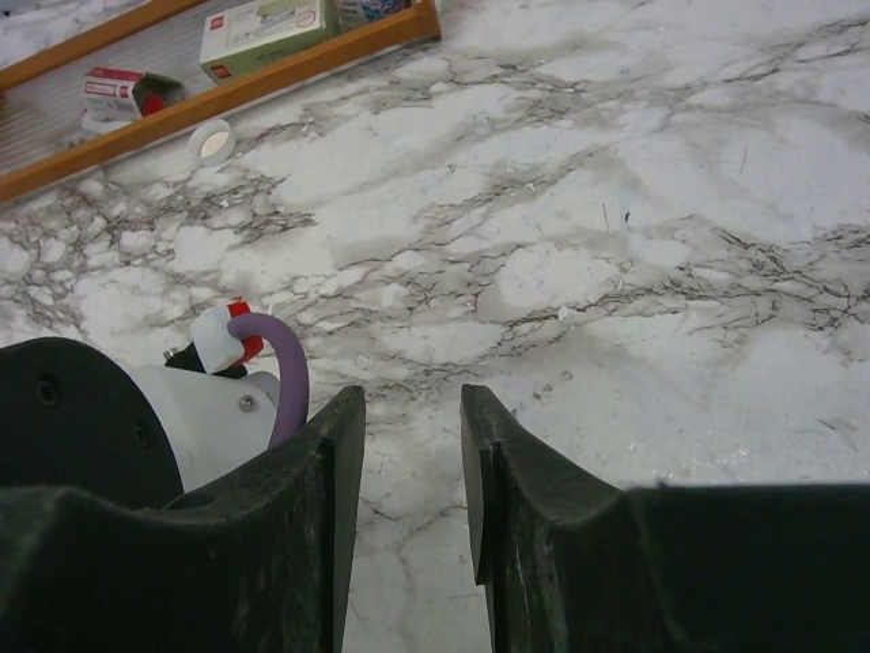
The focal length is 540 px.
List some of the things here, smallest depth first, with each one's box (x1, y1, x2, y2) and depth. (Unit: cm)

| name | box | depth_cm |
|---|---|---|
| red and white box | [190, 299, 264, 374] | 17.2 |
| wooden tray | [0, 0, 440, 201] | 39.3 |
| green and white box | [200, 0, 338, 84] | 42.7 |
| red and white box | [83, 68, 184, 121] | 44.8 |

